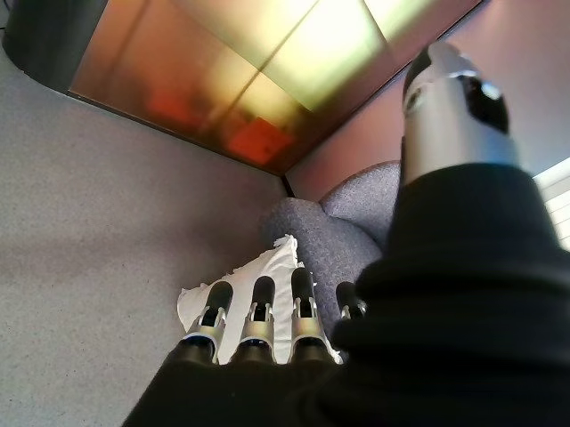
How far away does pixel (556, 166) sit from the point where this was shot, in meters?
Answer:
Looks like 1.010 m.
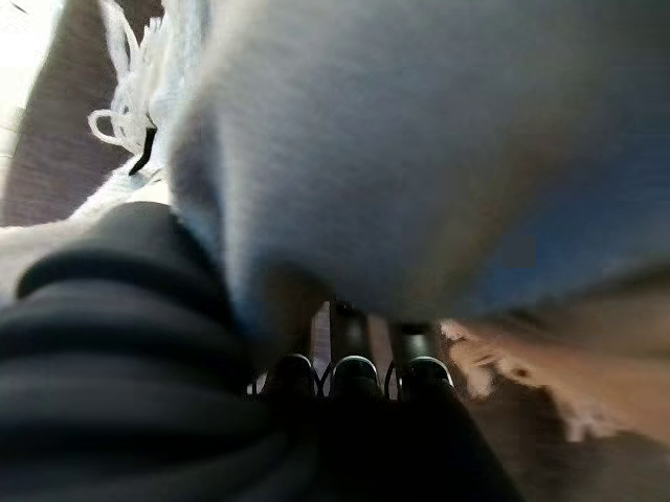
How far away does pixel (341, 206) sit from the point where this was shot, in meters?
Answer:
Looks like 0.062 m.
